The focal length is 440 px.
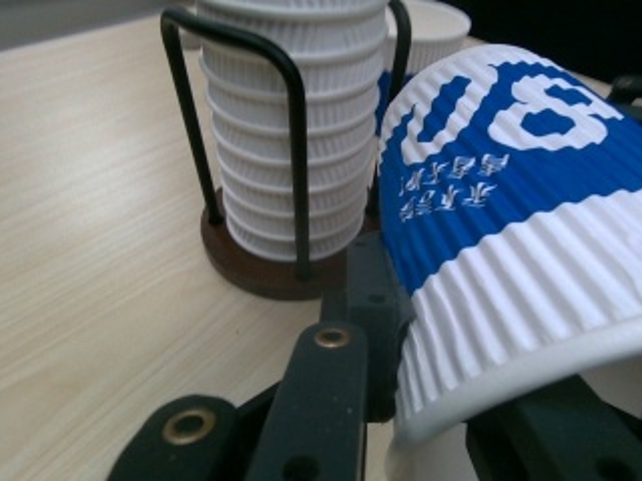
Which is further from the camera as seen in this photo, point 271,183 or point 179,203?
point 179,203

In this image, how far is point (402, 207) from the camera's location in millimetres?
97

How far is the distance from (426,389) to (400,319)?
0.55 inches

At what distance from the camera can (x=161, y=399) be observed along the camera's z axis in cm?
18.9

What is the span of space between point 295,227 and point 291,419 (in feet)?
0.477

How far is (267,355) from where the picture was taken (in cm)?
20.5

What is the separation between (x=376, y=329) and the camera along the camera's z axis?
7.7cm

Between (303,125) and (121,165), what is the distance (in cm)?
19.3

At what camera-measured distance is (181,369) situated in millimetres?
199

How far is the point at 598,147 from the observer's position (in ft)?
0.243

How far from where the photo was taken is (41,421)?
7.19 inches

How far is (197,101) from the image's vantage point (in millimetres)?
370

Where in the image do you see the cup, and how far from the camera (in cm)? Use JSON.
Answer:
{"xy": [548, 201], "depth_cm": 6.9}

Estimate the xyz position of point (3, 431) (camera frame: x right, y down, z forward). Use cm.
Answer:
(-12.5, 7.5, 18.0)

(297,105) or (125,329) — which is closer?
(297,105)

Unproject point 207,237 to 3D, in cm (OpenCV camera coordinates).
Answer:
(-6.1, -0.2, 24.2)

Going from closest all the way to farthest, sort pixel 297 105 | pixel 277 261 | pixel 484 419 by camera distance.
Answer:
pixel 484 419
pixel 297 105
pixel 277 261
